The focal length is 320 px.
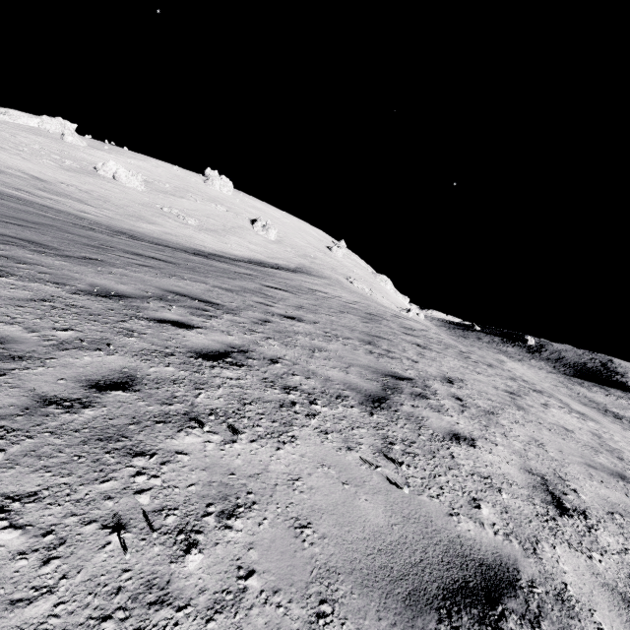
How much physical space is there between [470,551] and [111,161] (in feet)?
203

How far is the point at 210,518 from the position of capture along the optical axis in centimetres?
166

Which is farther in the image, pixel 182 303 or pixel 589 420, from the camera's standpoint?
pixel 589 420

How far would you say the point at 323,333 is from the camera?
24.4ft

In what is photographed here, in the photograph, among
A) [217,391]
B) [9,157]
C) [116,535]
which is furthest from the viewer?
[9,157]

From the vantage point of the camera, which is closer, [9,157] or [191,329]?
[191,329]

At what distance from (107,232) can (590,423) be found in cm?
2291

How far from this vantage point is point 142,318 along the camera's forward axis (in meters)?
4.16

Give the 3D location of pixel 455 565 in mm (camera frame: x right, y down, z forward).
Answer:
(866, 1547, 1945)

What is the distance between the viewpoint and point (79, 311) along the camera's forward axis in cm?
365

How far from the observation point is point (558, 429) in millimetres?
7277

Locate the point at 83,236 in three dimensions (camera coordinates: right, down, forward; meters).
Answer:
(-8.02, -2.71, 10.90)

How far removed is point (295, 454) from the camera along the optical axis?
2459mm

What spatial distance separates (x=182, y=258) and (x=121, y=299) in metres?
10.3

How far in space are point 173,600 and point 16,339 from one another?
8.38ft

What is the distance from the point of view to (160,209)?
45969 mm

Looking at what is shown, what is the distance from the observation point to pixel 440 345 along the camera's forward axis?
14.7 meters

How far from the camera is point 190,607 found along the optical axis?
4.09 feet

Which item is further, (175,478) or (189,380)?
(189,380)

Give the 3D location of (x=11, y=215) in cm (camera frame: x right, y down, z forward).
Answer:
(-1042, -343, 1080)

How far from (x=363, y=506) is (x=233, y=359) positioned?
2.31 m

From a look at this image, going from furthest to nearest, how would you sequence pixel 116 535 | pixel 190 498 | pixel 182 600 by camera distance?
pixel 190 498
pixel 116 535
pixel 182 600

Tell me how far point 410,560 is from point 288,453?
1.03 meters
